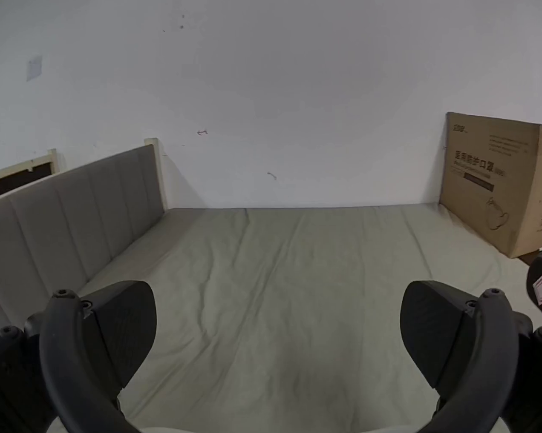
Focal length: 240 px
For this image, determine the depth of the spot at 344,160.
Around 43.3in.
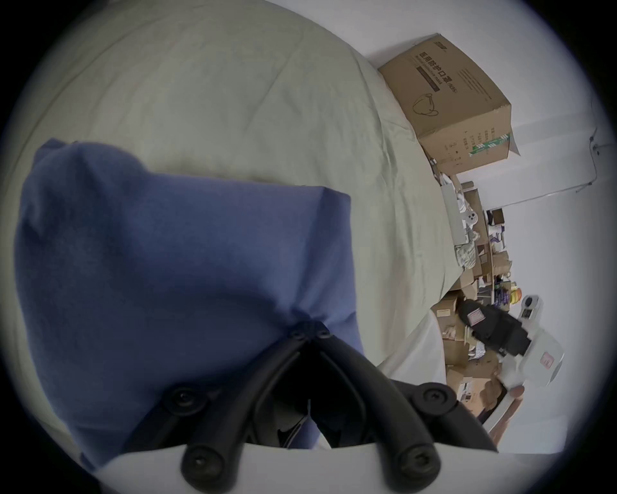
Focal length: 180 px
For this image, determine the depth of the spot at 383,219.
Around 9.0in.
